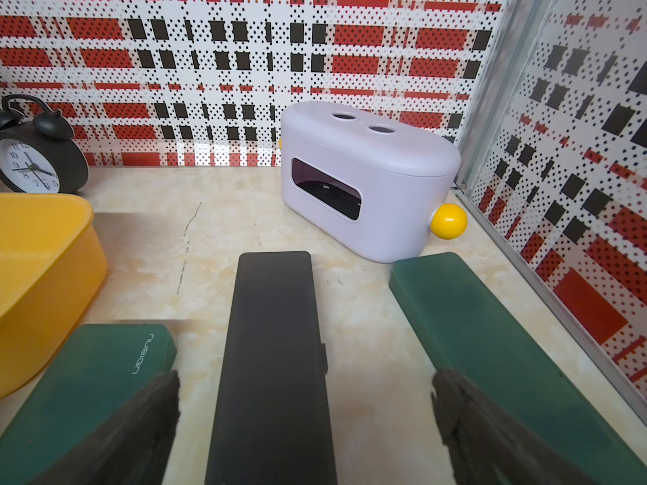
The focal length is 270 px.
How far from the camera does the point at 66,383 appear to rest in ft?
0.528

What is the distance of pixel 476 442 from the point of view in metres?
0.079

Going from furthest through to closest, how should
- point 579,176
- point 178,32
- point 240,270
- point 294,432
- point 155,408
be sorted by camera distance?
point 178,32 > point 579,176 > point 240,270 > point 294,432 > point 155,408

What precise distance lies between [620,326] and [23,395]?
50.9 centimetres

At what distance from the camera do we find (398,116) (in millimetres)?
459

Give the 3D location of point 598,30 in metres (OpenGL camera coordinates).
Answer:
(0.278, 0.202, -0.295)

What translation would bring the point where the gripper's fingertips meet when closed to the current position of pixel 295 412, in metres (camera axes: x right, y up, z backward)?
(-0.010, -0.046, -0.069)

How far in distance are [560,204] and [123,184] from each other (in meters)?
0.578

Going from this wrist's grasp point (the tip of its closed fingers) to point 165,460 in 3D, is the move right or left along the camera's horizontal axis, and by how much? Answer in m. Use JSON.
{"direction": "left", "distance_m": 0.044}

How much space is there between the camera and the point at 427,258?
0.901 ft

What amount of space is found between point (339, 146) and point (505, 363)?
0.208 metres

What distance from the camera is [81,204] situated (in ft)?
0.769

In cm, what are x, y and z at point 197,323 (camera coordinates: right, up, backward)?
(-11.0, -6.5, -22.8)

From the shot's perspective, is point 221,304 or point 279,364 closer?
point 279,364

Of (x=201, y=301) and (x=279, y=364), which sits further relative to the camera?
(x=201, y=301)

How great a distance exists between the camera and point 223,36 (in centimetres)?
37.6

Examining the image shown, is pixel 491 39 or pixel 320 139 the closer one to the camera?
pixel 320 139

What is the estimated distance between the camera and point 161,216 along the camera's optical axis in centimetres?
33.2

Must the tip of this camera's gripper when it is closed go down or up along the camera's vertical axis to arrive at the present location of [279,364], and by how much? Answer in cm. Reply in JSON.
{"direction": "down", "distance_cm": 2.8}

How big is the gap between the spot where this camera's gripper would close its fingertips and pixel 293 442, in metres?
0.081

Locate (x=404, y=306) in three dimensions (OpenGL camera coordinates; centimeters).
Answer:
(7.2, -5.4, -25.3)

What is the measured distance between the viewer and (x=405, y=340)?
0.239 m

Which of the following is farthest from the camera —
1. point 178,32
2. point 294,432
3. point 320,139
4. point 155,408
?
point 178,32

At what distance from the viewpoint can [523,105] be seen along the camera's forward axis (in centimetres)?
38.5

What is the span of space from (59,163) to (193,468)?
35.5cm

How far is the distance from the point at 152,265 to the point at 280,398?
7.63 inches

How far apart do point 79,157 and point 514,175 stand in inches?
23.41
